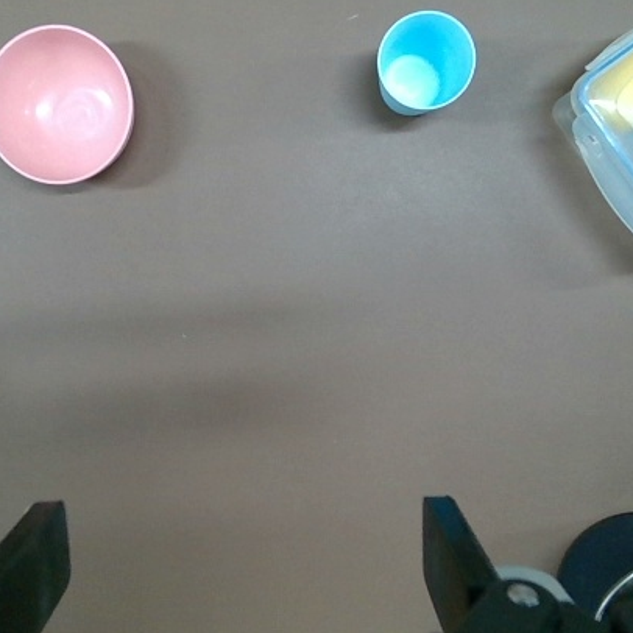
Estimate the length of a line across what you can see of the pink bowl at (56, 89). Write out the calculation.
Real span ~ 13.5 cm
Edges: (57, 25), (57, 183)
Span in the image = 183 - 25 = 158 px
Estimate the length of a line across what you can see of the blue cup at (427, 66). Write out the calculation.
Real span ~ 8.9 cm
Edges: (427, 11), (427, 111)
Span in the image = 111 - 11 = 100 px
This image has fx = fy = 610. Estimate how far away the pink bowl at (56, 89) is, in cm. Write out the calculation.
Depth = focal length * real span / span in the image = 610 * 13.5 / 158 = 52.1 cm
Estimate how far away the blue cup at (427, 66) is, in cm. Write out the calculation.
Depth = focal length * real span / span in the image = 610 * 8.9 / 100 = 54.3 cm
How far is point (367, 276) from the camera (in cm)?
56.8
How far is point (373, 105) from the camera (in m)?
0.55
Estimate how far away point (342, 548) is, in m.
0.59
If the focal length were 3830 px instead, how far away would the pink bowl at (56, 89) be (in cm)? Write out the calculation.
Depth = focal length * real span / span in the image = 3830 * 13.5 / 158 = 327.2 cm
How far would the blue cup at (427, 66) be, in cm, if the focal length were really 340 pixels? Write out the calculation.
Depth = focal length * real span / span in the image = 340 * 8.9 / 100 = 30.3 cm
